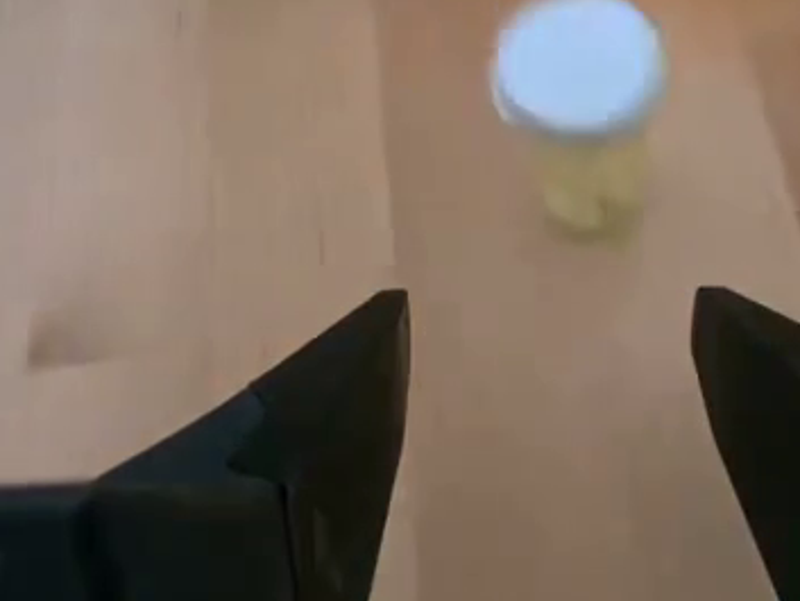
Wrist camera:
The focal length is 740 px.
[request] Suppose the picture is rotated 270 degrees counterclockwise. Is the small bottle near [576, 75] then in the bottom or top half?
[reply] Bottom
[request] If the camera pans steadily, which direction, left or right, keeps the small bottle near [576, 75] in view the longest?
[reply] Right
